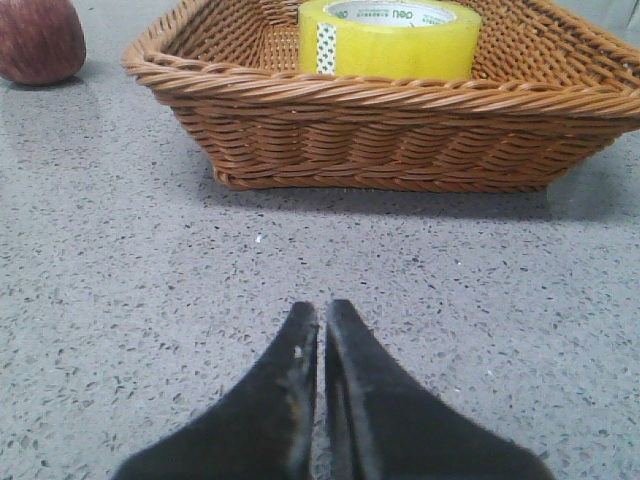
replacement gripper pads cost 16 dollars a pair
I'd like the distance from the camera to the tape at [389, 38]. approximately 261mm
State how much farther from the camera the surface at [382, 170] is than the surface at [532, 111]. approximately 48mm
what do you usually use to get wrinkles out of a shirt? an iron
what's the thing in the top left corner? a dark red, round fruit-like object
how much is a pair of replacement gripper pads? A pair of replacement gripper pads costs 16 dollars.
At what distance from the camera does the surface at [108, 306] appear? approximately 180mm
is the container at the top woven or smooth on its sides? Woven
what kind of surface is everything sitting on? a grey speckled countertop
